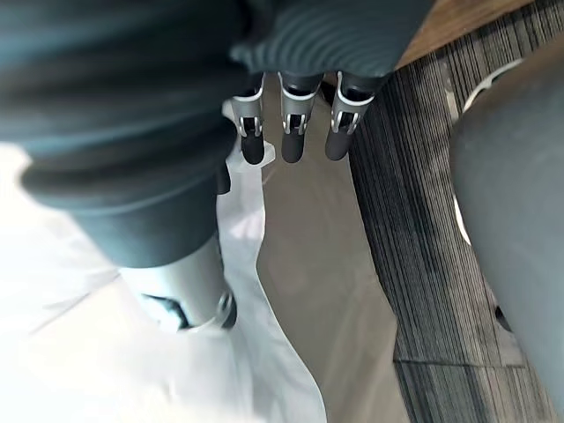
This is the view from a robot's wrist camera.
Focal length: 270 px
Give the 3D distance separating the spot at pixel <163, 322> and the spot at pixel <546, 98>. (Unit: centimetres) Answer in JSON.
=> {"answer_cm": 18.1}
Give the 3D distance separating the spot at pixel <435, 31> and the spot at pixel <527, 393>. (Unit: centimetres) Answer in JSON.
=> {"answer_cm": 77.3}
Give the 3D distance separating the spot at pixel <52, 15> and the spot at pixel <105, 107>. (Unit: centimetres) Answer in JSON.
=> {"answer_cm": 1.3}
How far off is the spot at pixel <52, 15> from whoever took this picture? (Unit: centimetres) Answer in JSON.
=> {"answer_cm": 3.5}
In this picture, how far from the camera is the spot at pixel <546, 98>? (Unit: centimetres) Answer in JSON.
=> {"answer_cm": 11.0}
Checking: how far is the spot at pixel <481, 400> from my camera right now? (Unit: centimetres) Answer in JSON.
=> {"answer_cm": 62.0}
